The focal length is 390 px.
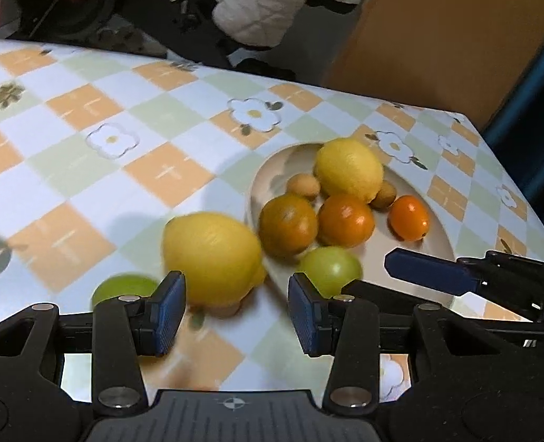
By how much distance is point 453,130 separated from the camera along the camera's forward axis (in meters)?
0.571

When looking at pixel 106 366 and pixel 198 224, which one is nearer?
pixel 106 366

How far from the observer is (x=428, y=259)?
0.220 meters

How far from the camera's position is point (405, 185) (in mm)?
372

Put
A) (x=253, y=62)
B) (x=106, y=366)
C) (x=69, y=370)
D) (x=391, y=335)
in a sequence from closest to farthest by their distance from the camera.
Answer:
(x=106, y=366), (x=391, y=335), (x=69, y=370), (x=253, y=62)

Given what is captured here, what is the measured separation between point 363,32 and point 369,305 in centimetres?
61.3

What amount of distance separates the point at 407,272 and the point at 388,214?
0.143 metres

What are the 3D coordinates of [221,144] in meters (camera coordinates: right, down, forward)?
(-0.046, -0.069, 0.351)

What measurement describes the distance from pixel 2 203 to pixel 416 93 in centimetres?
65.7

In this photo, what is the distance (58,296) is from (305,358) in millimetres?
163

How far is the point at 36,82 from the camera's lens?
1.034 ft

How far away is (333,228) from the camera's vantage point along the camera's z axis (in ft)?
0.958

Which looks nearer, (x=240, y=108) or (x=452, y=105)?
(x=240, y=108)

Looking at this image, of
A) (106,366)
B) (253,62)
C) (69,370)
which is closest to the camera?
(106,366)

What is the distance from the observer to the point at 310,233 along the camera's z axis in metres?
0.273

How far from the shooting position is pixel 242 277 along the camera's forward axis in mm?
225

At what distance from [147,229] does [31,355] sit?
20.5 centimetres

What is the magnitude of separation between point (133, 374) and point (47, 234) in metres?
0.207

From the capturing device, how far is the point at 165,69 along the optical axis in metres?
0.400

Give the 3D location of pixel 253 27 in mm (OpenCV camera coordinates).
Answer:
(-32, -389, 729)

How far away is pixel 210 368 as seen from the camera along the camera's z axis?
0.741 ft

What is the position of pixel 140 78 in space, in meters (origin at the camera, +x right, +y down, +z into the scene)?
(-0.135, -0.147, 0.374)

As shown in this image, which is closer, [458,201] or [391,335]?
[391,335]
